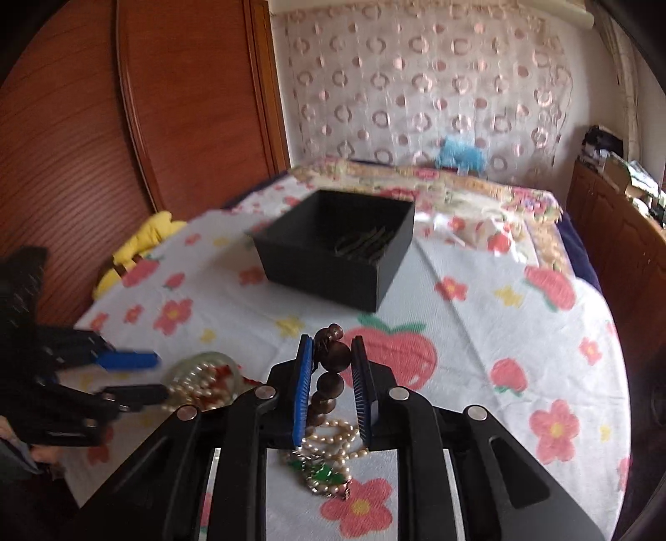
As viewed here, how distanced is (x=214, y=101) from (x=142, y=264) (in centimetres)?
90.0

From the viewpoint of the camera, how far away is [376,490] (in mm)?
117

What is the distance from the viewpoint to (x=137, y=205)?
699 mm

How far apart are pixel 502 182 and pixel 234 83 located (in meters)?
1.899

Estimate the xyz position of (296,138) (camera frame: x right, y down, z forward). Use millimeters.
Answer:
(-328, -1310, 2082)

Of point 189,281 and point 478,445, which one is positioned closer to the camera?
point 478,445

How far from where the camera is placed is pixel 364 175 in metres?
1.258

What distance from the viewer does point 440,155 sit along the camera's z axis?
1.691 meters

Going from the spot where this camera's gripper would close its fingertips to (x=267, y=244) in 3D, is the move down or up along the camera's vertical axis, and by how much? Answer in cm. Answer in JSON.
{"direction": "up", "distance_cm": 7.1}

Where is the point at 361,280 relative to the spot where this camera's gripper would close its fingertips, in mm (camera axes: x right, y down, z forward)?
(22, -37, 76)

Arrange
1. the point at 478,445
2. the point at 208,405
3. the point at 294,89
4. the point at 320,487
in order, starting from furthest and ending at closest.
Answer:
the point at 294,89
the point at 208,405
the point at 320,487
the point at 478,445

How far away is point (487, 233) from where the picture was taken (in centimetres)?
63.9

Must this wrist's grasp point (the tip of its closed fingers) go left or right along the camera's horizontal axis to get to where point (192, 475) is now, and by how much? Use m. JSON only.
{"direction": "left", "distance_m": 0.039}

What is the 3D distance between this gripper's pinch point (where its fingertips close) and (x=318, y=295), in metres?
0.121

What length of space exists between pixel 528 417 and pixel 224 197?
1225mm

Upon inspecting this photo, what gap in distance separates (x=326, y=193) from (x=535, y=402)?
0.318 meters

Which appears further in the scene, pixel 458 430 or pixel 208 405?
pixel 208 405

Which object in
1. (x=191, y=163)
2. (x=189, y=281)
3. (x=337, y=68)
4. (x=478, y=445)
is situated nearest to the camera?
(x=478, y=445)

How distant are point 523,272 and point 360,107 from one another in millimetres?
1995

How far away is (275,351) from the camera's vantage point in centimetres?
20.6

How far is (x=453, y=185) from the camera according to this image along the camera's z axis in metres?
1.089

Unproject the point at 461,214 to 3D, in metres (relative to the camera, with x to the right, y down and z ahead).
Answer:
(0.511, -0.260, 0.897)

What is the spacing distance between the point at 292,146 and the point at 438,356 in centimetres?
241.4

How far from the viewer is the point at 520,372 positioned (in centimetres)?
15.9

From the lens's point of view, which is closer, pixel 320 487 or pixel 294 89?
pixel 320 487

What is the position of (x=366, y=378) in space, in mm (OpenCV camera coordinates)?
(12, 35, 87)

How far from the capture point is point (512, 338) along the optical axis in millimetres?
183
